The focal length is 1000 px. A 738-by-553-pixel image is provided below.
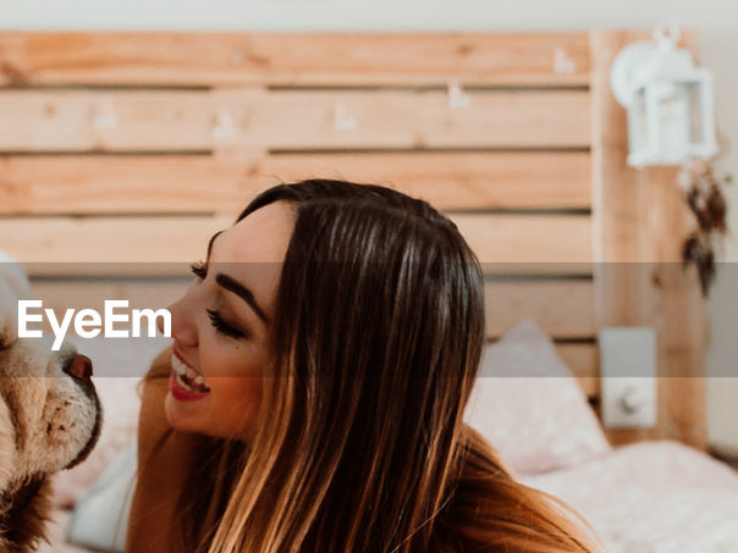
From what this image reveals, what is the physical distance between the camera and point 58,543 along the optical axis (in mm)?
1914

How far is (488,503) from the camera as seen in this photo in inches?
39.6

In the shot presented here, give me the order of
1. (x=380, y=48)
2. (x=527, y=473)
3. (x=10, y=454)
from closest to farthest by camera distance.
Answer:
(x=10, y=454) < (x=527, y=473) < (x=380, y=48)

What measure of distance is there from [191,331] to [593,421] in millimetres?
1946

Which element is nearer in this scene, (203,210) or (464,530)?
(464,530)

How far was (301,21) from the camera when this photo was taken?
10.4 ft

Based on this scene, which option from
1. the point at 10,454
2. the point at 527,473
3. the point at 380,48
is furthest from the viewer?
the point at 380,48

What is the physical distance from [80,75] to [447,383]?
2.24 metres

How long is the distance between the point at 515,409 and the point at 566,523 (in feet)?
5.66

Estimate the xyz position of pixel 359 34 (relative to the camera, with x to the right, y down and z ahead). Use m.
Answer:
(-0.04, -0.74, 3.11)

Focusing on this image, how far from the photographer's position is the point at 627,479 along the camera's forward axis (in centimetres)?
255

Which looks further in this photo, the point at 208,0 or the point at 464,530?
the point at 208,0

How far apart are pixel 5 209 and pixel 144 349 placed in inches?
28.0

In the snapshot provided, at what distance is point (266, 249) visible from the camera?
3.35 ft

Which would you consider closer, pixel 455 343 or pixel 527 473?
pixel 455 343

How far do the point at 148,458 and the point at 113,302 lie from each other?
154 cm

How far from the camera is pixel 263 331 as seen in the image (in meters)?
1.01

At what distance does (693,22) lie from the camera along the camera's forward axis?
347cm

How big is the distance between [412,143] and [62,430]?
2228mm

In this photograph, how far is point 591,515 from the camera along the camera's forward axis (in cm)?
216

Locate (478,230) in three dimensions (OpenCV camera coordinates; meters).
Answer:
(0.32, -0.14, 3.11)

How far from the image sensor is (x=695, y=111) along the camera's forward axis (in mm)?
3078

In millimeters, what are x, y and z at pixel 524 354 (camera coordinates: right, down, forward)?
(426, 221, 2877)
